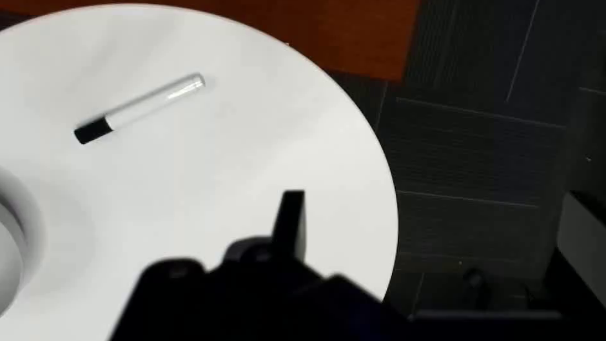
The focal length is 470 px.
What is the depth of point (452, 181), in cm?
156.5
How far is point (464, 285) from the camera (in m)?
1.709
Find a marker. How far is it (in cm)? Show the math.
Location: (162, 97)
Edges: (77, 138), (203, 77)
Apparent size = √((203 − 77)² + (138 − 77)²) = 140 px
True size ≈ 14.1 cm
Depth = focal length × true size / apparent size = 470 × 14.1 / 140 = 47.3 cm
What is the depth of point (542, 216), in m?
1.702
